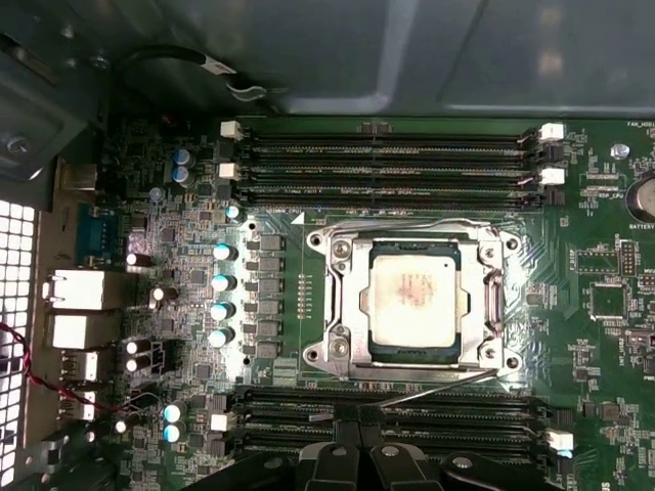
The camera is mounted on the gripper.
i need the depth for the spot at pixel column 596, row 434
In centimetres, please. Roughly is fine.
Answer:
Roughly 19cm from the viewpoint.
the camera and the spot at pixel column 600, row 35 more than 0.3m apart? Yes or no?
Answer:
No.
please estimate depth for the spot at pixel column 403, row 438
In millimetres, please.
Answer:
Somewhere near 182mm.
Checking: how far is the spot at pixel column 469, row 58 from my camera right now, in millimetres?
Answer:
I'd estimate 153mm.
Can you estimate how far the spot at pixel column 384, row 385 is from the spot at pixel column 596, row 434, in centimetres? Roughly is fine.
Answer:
The distance is about 10cm.
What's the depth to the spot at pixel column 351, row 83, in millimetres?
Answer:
Around 181mm.
